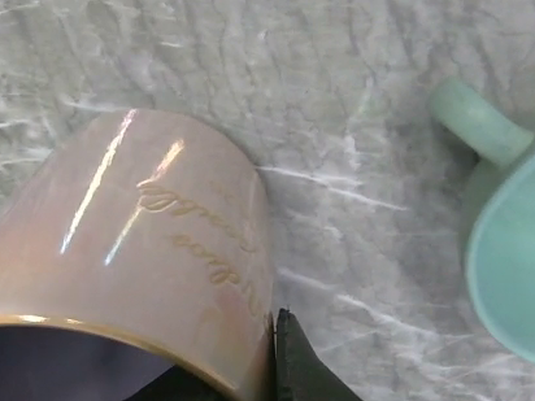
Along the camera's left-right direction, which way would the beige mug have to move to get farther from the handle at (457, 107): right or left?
left
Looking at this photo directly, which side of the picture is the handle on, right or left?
right
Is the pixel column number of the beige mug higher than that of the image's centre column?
no
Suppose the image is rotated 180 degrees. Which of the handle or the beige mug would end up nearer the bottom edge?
the handle
